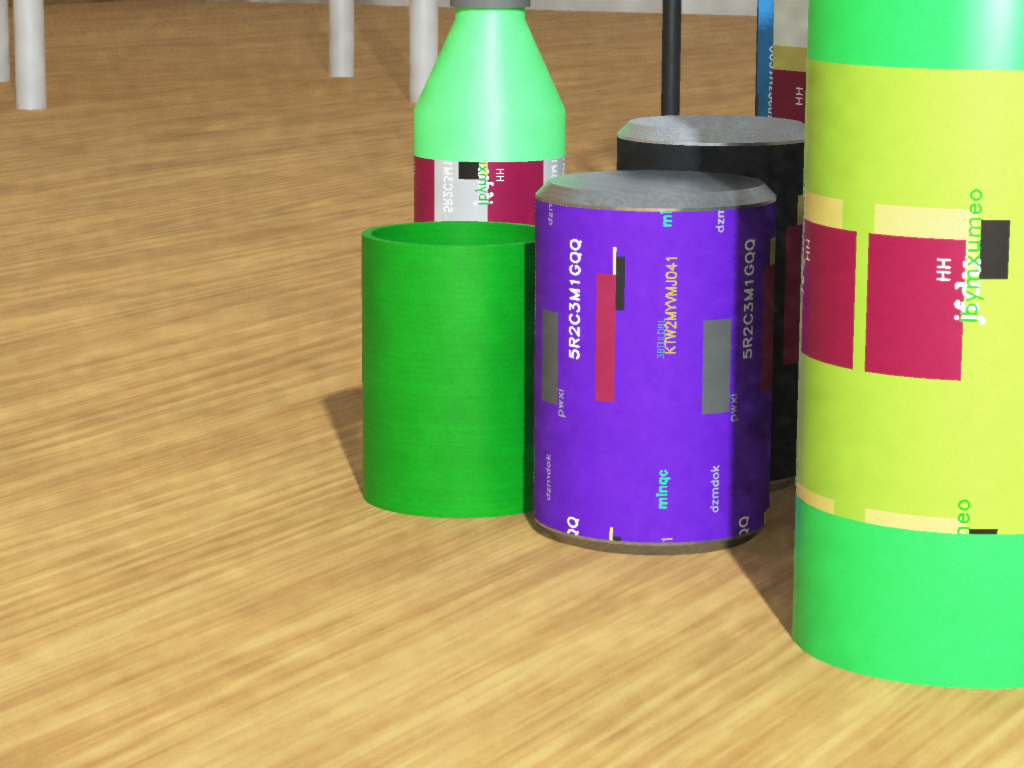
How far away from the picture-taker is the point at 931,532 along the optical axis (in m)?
0.643

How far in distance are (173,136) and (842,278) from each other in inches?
60.95

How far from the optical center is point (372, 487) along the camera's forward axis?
33.06 inches

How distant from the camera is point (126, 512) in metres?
0.830

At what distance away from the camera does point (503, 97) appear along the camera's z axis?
0.938 metres

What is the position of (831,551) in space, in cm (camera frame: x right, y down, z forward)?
(8.2, 4.3, 66.3)

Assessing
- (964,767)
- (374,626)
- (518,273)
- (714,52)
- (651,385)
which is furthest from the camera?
(714,52)

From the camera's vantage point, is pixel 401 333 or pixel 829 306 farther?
pixel 401 333

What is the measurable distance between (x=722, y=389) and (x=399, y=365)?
11.2 cm

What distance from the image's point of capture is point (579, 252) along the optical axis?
766 mm

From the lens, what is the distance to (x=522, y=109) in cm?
93.9

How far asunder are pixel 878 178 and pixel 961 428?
2.57 inches

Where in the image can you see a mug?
(448, 368)

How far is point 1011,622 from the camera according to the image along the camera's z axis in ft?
2.117

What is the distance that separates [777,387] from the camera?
2.794 feet

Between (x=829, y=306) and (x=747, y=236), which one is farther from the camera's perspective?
(x=747, y=236)

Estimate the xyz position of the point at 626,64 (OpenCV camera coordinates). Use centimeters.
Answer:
(13.9, -38.7, 311.4)

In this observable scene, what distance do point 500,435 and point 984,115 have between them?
9.69 inches
